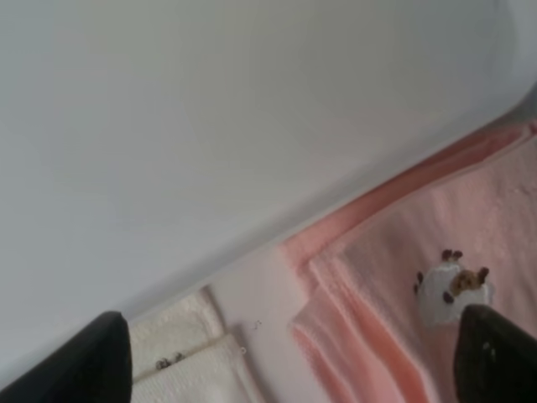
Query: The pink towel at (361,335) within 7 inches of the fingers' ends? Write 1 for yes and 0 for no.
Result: 1
